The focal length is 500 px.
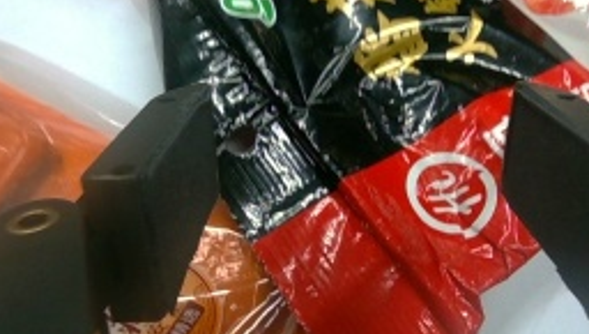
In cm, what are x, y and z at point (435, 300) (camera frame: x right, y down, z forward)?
(3.6, 3.4, 12.6)

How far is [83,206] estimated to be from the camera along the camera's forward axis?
0.08m

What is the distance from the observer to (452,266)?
130mm

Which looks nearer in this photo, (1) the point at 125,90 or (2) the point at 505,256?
(2) the point at 505,256

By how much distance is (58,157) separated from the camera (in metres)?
0.15

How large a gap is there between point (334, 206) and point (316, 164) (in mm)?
13

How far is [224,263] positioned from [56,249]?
0.07m

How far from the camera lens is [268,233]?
13.2 centimetres

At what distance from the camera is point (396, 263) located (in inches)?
5.15

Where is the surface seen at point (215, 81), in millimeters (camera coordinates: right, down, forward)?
(-23, -25, 148)

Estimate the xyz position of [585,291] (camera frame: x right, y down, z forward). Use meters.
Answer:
(0.048, 0.021, 0.080)

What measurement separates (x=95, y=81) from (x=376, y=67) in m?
0.10

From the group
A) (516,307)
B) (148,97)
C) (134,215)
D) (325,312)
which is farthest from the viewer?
(148,97)

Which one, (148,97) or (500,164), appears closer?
(500,164)

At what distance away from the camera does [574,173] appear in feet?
0.26

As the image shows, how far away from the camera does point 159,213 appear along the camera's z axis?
7.9 cm

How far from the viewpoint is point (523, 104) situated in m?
0.09

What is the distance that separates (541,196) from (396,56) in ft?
0.25

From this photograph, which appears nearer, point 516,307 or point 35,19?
point 516,307

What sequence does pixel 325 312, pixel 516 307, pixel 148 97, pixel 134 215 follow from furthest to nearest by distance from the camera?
1. pixel 148 97
2. pixel 516 307
3. pixel 325 312
4. pixel 134 215

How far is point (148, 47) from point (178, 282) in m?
0.12

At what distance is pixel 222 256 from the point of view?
0.435 feet

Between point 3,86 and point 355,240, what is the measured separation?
0.420 feet
